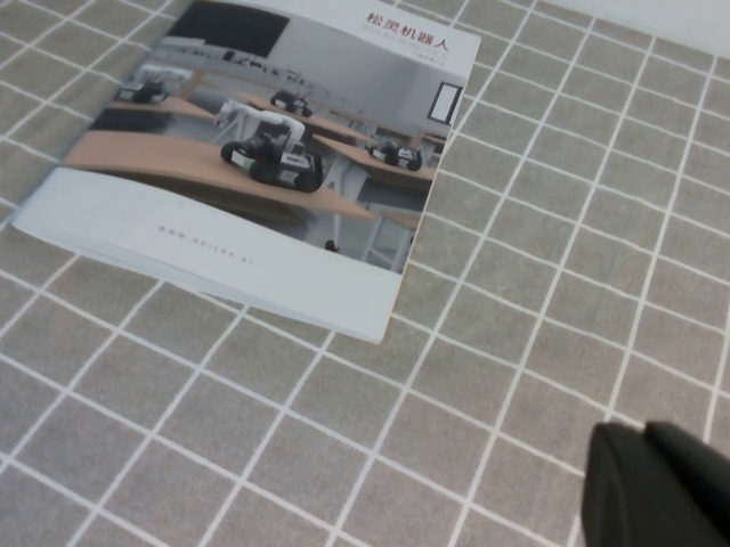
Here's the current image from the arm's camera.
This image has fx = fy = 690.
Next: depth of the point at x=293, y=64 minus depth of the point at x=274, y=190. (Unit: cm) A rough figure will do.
roughly 7 centimetres
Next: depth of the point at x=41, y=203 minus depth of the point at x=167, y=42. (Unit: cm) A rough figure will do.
roughly -9 centimetres
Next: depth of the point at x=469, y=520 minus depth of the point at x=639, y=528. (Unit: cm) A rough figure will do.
roughly 23 centimetres
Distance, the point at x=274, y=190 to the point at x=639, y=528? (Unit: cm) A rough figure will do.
roughly 34 centimetres
